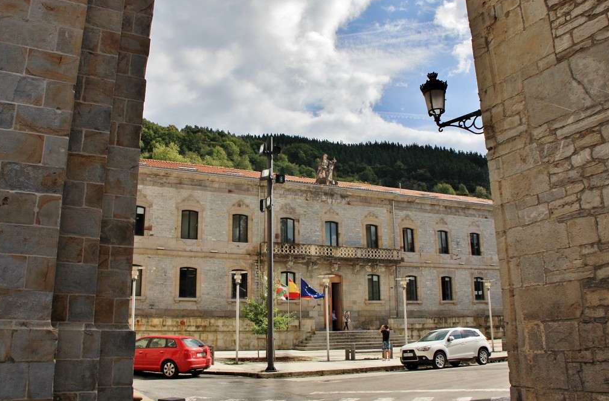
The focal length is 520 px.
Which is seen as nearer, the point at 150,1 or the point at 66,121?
the point at 66,121

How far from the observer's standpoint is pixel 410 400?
987cm

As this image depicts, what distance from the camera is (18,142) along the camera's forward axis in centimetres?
480

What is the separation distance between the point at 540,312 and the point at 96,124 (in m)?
5.63

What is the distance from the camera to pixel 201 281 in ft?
91.3

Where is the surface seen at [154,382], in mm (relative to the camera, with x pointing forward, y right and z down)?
(13730, -3969, 4835)

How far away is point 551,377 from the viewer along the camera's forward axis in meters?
6.13

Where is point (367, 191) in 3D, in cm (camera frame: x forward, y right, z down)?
(3282, 396, -59)

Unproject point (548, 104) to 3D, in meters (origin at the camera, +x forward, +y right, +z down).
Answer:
(6.60, 3.11, -1.22)

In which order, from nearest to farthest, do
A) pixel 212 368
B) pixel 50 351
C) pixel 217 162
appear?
pixel 50 351 → pixel 212 368 → pixel 217 162

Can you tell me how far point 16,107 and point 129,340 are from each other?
255 cm

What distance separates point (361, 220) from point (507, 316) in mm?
25966

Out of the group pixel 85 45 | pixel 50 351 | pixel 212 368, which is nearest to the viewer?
pixel 50 351

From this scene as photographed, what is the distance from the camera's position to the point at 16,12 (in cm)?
505

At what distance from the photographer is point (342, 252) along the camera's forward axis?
30868mm

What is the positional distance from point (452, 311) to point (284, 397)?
2569cm

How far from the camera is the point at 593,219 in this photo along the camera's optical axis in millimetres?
5906

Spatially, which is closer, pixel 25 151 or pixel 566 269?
pixel 25 151

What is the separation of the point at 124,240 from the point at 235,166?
5630 cm

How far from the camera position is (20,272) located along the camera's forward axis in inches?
181

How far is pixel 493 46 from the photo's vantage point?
7.53 meters

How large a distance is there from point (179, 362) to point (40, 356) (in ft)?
36.9

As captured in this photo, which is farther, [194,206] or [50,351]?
[194,206]
